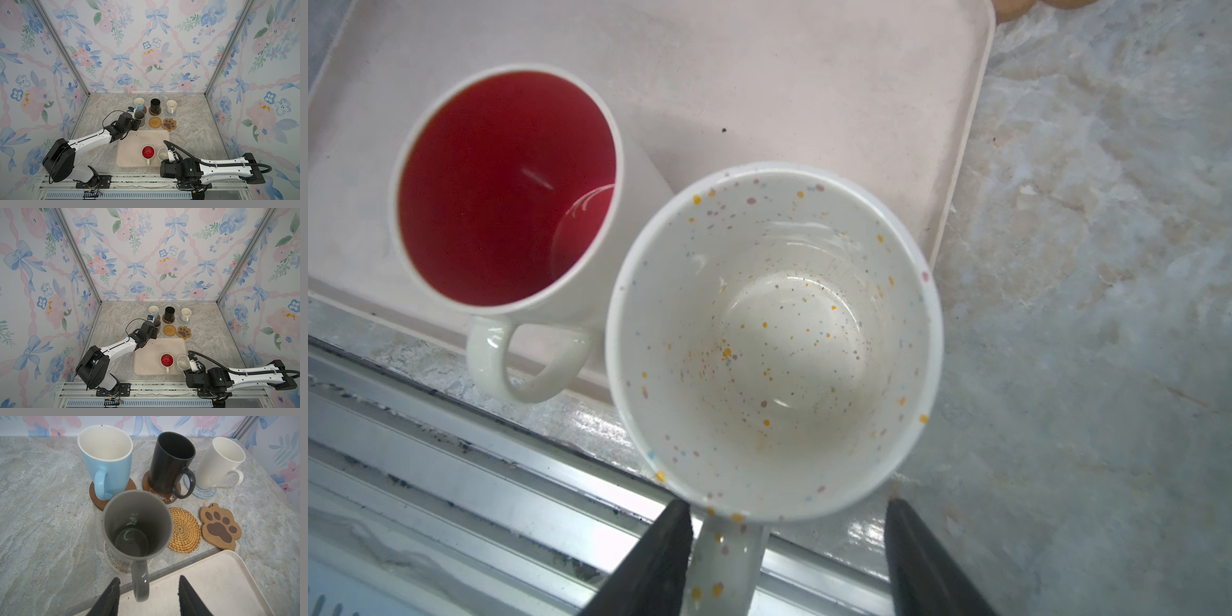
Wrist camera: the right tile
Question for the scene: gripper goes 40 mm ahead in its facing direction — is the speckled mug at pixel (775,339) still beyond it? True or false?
True

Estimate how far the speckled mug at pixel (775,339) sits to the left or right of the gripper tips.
Left: 5 mm

